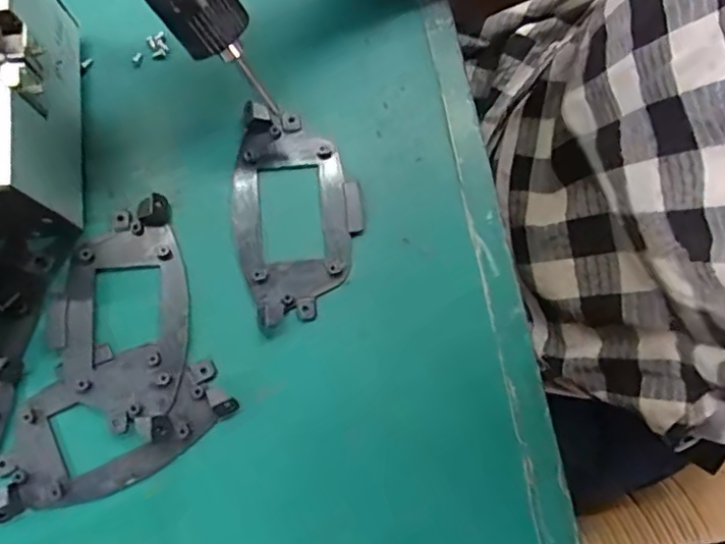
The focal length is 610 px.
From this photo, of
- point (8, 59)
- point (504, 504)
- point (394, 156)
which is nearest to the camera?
point (8, 59)

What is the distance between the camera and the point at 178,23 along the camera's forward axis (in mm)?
265

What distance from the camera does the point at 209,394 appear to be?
0.317 metres

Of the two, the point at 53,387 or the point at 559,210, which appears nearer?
the point at 53,387

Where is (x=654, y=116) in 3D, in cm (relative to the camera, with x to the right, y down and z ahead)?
(15.3, -8.1, 31.9)

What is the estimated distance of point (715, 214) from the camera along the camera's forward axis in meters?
0.292

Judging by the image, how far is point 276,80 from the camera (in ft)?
1.178

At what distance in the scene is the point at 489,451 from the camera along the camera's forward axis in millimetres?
323

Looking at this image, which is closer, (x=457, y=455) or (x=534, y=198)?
(x=457, y=455)

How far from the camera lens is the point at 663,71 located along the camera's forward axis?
0.300m

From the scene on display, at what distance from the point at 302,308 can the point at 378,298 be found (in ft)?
0.136

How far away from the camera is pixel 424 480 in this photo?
1.052 feet

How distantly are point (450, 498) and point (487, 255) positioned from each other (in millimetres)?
131

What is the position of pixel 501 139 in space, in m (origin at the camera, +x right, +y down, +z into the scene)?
(0.110, -0.105, 0.483)

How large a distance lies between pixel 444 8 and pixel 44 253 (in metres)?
0.269

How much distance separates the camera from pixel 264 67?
361 mm

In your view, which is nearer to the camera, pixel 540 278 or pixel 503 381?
pixel 503 381

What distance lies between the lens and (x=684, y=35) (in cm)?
28.0

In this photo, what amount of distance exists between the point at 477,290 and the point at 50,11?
269 mm

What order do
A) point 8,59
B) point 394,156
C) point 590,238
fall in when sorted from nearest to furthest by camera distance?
1. point 8,59
2. point 394,156
3. point 590,238

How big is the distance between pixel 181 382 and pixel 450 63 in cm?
23.6

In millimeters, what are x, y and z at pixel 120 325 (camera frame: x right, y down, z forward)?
(-129, 28, 324)

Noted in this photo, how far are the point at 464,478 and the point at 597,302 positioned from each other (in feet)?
0.600
